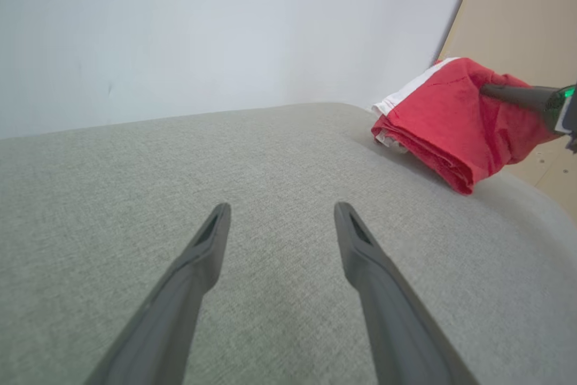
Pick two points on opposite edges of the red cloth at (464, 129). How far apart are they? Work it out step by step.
Physical size ~ 13.2 cm
Opposite edges: (429, 77), (493, 173)
Size in the image = sqrt((493 - 429)**2 + (173 - 77)**2) = 115 px
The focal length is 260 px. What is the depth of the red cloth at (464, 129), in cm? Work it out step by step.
Depth = focal length * physical size / size in the image = 260 * 13.2 / 115 = 29.8 cm
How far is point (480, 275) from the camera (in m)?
0.175
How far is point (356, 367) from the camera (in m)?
0.108
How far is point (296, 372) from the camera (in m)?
0.101
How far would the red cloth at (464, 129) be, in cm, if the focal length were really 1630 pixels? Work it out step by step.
Depth = focal length * physical size / size in the image = 1630 * 13.2 / 115 = 187.1 cm
